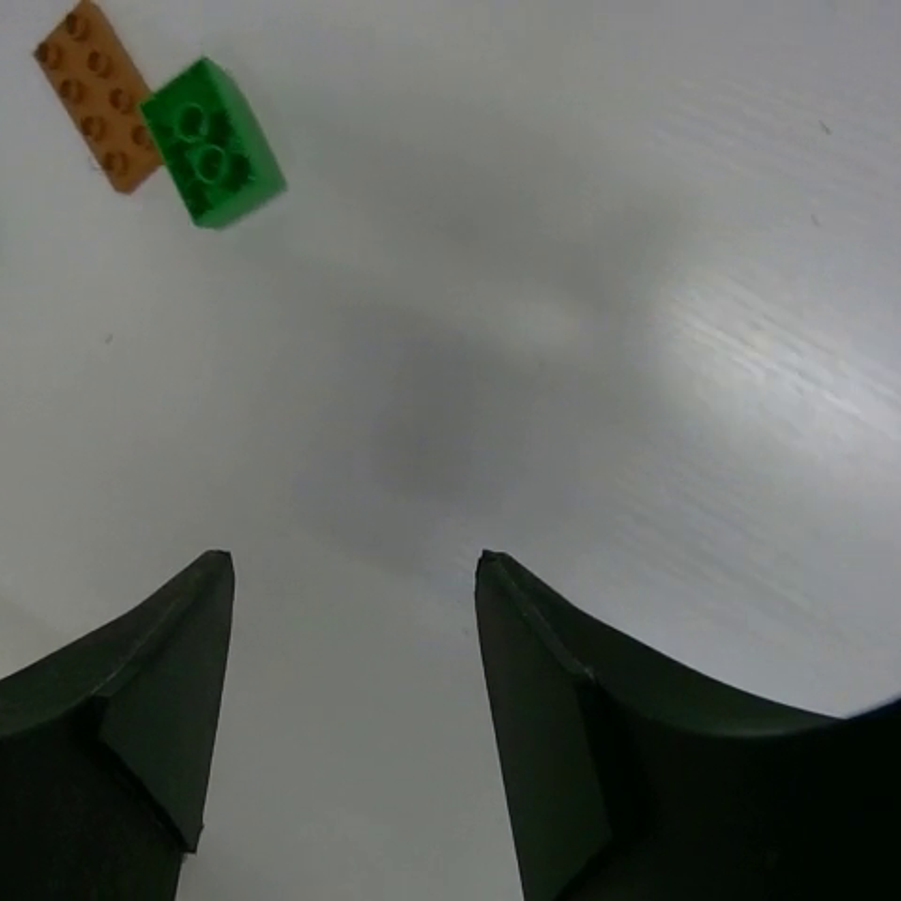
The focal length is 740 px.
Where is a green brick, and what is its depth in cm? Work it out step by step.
Pixel: (213, 145)
Opposite edges: (167, 165), (256, 120)
Size in pixels = sqrt((256 - 167)**2 + (165 - 120)**2) = 100 px
Actual size ~ 3.6 cm
Distance from the camera = focal length * actual size / size in pixels = 740 * 3.6 / 100 = 26.6 cm
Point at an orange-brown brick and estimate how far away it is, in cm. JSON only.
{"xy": [96, 79], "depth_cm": 27.7}
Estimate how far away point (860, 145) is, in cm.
21.7
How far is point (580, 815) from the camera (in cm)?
8.1
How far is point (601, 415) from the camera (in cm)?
25.7
